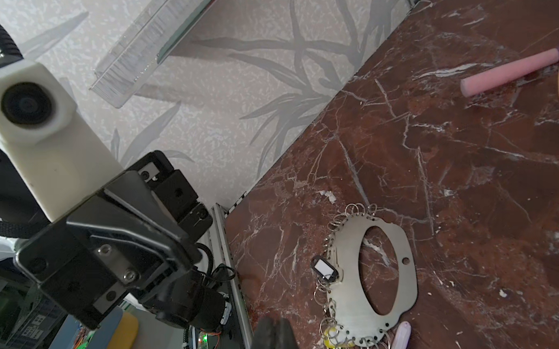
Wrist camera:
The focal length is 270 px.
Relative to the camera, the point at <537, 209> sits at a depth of 29 cm.
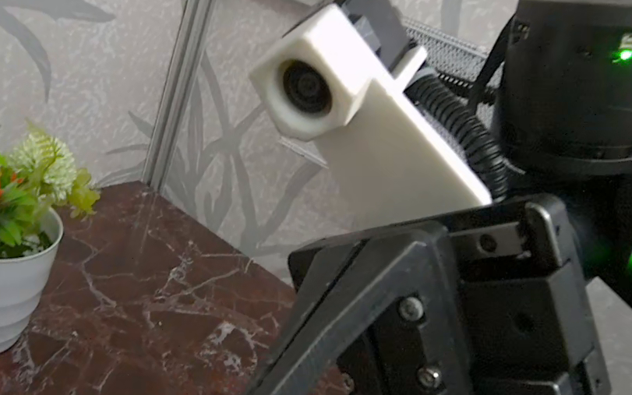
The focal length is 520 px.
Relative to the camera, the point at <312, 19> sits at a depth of 17 cm.
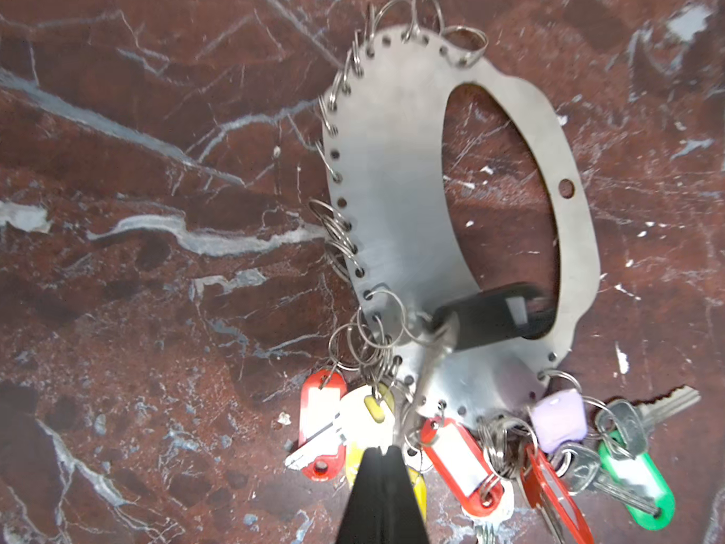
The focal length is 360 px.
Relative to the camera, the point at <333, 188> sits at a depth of 16 cm.
